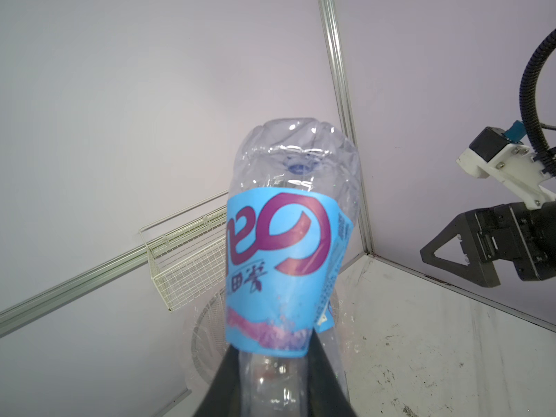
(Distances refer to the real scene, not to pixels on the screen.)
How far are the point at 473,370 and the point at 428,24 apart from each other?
0.716m

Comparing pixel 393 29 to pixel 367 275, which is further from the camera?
pixel 367 275

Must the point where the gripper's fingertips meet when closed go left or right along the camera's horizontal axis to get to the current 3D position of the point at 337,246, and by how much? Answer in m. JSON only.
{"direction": "right", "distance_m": 0.022}

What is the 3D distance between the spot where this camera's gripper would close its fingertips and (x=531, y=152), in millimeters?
306

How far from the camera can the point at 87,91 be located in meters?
0.456

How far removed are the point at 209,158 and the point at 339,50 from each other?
52.6 centimetres

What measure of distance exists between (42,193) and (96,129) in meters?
0.152

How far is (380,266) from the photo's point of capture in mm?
852

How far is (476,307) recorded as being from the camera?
24.27 inches

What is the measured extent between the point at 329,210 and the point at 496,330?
2.385 feet

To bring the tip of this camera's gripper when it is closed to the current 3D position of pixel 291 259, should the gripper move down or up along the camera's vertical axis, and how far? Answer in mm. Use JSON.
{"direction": "up", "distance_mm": 35}

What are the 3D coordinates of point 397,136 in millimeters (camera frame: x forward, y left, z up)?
(703, -359, 202)

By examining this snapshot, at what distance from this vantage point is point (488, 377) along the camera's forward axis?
1.576 ft

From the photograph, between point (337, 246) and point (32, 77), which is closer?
point (337, 246)

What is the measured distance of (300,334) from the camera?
2.81 inches

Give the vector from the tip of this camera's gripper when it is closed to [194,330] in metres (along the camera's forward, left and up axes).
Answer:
(0.326, 0.147, -0.154)

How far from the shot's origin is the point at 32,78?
0.415 metres

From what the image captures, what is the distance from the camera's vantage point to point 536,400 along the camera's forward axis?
0.432 metres

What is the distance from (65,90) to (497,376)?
0.995 meters

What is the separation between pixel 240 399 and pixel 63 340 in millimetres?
665

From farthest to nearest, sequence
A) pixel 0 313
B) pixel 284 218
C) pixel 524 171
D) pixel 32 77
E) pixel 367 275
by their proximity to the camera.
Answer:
pixel 367 275, pixel 0 313, pixel 32 77, pixel 524 171, pixel 284 218

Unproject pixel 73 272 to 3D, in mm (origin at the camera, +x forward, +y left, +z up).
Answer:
(492, 430, -126)

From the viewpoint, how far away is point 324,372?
0.226 feet

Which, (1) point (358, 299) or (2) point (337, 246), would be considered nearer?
(2) point (337, 246)

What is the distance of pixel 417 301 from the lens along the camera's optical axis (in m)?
0.681

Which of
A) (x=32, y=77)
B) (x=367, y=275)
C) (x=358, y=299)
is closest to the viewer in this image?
(x=32, y=77)

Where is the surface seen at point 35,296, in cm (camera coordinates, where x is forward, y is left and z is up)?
(46.4, 48.2, -16.4)
